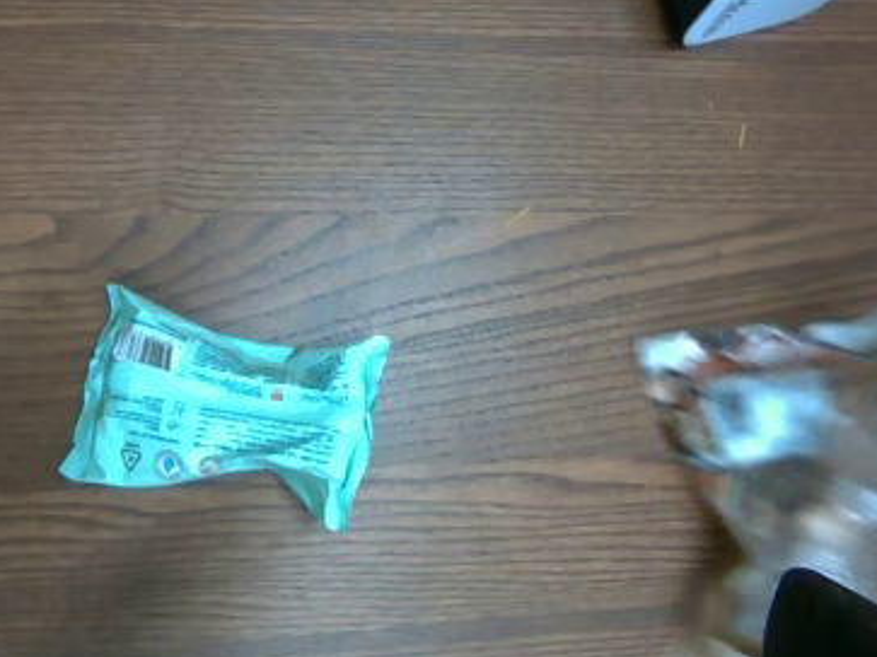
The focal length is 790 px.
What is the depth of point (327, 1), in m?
0.38
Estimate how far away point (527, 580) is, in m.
0.37
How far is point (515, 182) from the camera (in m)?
0.39
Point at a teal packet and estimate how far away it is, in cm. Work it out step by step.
Location: (208, 404)
Edges: (87, 381), (372, 436)
Span in pixels = sqrt((372 - 87)^2 + (436 - 381)^2) = 290 px
True span ≈ 12.3 cm
Depth = focal length * true span / span in pixels = 790 * 12.3 / 290 = 33.5 cm
